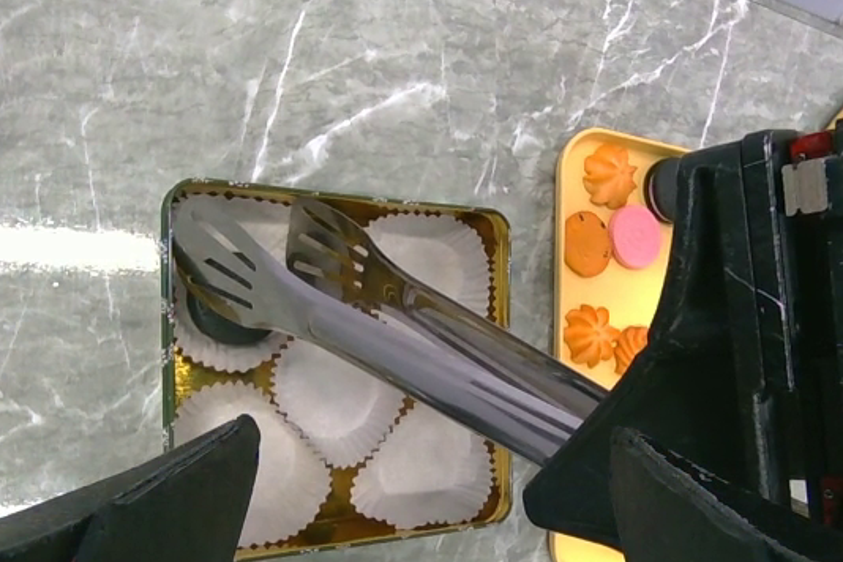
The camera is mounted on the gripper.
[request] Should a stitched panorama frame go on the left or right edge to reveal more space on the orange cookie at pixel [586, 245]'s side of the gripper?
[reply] right
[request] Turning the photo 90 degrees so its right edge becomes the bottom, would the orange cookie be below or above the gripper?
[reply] below
